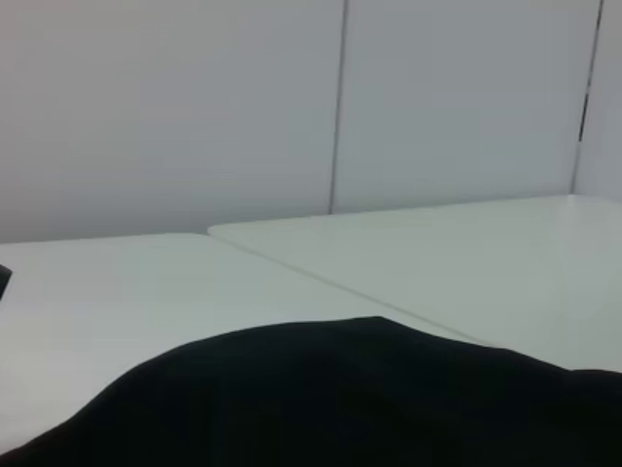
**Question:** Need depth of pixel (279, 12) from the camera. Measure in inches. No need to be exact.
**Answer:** Depth: 37 in.

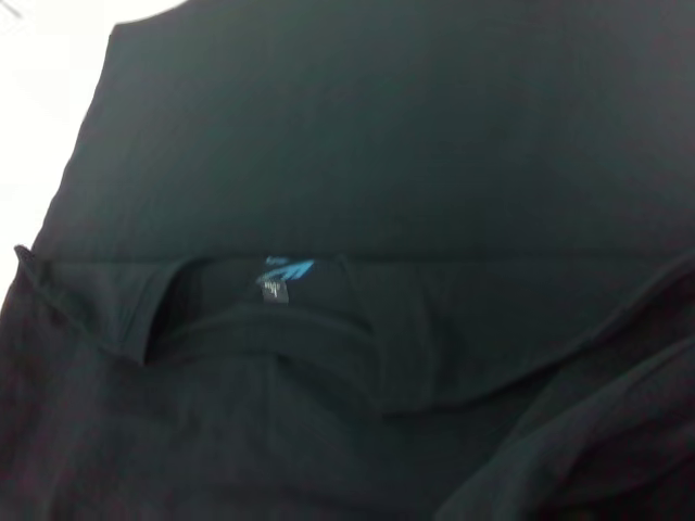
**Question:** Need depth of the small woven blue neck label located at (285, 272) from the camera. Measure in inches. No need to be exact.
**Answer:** Depth: 15 in.

